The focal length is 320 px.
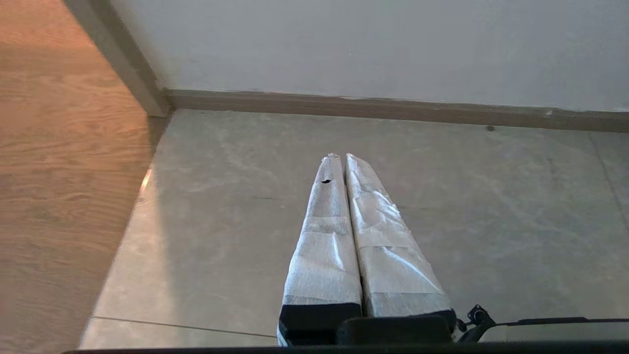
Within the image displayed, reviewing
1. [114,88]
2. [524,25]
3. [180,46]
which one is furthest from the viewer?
[114,88]

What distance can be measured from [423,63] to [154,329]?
854 mm

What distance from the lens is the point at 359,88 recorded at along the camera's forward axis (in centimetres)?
85.9

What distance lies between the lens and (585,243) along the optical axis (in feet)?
2.438

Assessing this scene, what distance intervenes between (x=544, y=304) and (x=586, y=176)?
38.0 cm

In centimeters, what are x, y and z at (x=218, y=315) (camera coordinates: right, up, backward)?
(-20.6, -28.6, -68.4)

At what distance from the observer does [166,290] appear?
71.5cm

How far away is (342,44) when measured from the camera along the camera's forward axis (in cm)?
74.4

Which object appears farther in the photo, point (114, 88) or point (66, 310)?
point (114, 88)

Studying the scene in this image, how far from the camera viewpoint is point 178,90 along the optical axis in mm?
923

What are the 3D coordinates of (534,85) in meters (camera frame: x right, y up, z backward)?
(0.549, 0.240, -0.795)

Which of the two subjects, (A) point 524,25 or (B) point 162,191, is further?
(B) point 162,191

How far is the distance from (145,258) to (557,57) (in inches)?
41.64

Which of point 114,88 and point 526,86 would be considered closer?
point 526,86

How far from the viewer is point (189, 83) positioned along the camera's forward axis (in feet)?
2.948

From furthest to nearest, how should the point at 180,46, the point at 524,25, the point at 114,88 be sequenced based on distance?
the point at 114,88 → the point at 180,46 → the point at 524,25

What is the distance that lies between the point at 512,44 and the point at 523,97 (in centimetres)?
18.7

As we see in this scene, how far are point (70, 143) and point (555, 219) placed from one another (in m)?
1.327

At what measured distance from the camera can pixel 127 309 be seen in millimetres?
698

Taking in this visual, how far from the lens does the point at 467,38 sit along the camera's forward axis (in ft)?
2.298

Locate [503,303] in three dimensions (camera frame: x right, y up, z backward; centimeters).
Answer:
(40.5, -26.0, -68.5)

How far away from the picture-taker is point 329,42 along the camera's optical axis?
2.445 ft

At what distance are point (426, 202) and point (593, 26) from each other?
0.494m
